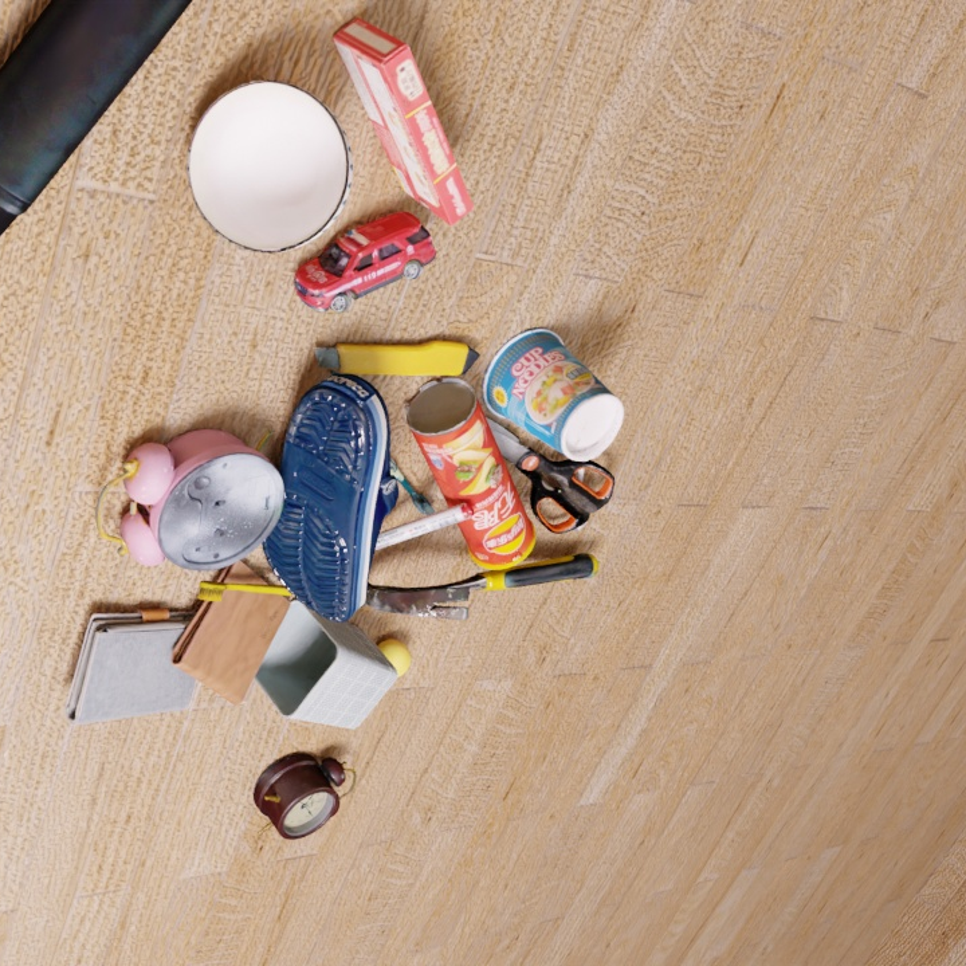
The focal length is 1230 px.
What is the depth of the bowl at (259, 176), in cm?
88.3
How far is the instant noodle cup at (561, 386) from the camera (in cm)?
115.2
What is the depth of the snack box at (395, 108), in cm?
92.3
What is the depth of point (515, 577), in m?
1.25
